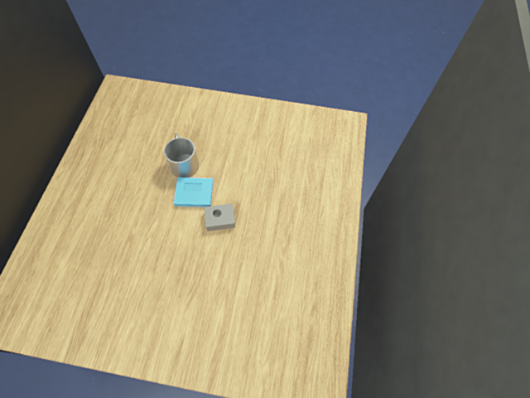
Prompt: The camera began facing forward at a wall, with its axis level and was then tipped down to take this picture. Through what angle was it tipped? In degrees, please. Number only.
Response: 63

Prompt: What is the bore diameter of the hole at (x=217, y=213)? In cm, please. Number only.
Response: 2

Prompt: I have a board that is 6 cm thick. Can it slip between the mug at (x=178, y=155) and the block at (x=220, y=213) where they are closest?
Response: yes

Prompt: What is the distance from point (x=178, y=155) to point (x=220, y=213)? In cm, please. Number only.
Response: 23

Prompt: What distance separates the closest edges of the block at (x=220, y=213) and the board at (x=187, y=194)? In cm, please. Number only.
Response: 1

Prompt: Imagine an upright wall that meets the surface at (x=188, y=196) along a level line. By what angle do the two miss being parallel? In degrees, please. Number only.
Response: 90

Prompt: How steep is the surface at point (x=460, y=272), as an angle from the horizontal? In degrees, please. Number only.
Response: 90

